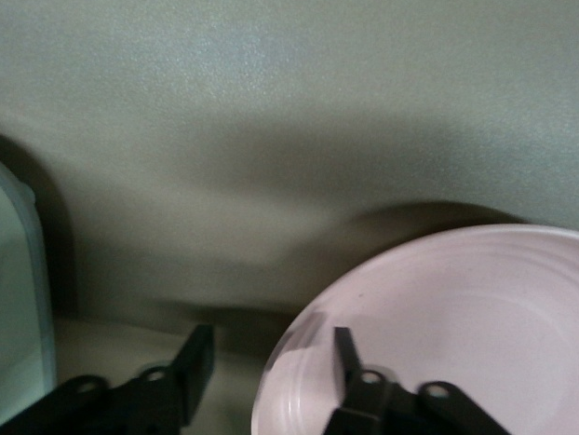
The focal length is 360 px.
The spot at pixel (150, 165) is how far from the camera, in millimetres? 151 millimetres
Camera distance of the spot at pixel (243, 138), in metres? 0.15 metres
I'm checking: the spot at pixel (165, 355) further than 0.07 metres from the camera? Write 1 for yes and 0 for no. 1
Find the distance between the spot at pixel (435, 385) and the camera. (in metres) 0.11 metres
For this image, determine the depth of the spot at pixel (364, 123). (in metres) 0.14 metres
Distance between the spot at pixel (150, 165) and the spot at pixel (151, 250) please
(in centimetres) 4 centimetres
